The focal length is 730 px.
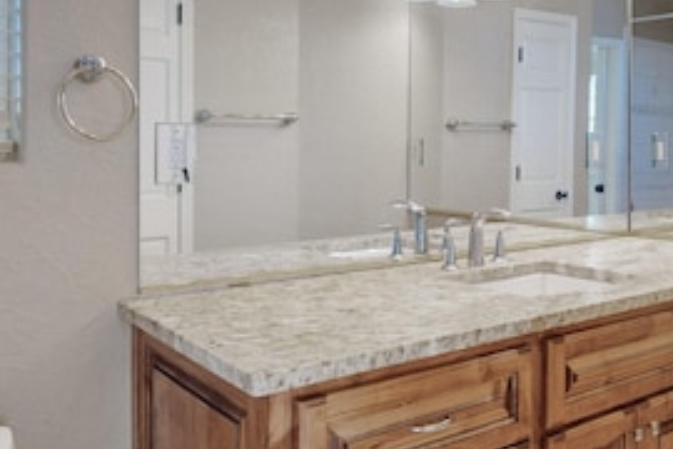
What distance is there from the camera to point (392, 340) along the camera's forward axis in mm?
1293

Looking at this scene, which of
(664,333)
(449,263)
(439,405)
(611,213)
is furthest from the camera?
(611,213)

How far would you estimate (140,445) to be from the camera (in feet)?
5.37

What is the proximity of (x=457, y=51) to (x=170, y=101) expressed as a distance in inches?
34.9

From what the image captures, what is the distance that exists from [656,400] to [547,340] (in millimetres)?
405

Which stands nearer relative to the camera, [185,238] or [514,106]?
[185,238]

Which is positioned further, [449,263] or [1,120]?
[449,263]

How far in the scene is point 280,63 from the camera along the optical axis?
70.6 inches

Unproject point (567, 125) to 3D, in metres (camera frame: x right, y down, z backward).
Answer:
(0.80, -0.34, -2.41)

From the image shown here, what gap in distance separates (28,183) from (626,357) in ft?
4.19

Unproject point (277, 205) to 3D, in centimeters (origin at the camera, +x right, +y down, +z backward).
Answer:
(-13, -5, -183)

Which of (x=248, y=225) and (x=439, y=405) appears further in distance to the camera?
(x=248, y=225)

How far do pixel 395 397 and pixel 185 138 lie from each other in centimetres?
77

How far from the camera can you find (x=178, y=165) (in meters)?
1.70

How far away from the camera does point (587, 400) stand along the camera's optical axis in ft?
4.96

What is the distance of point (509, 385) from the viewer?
141cm

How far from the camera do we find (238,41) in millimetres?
1737

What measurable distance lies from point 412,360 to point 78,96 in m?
0.85

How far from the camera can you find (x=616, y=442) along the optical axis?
1.56 metres

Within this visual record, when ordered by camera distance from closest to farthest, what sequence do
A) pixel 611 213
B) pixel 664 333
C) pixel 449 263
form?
pixel 664 333, pixel 449 263, pixel 611 213

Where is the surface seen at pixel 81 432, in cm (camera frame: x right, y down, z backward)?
(-48, 40, -162)

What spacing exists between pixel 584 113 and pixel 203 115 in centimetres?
137

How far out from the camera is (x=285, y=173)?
72.2 inches
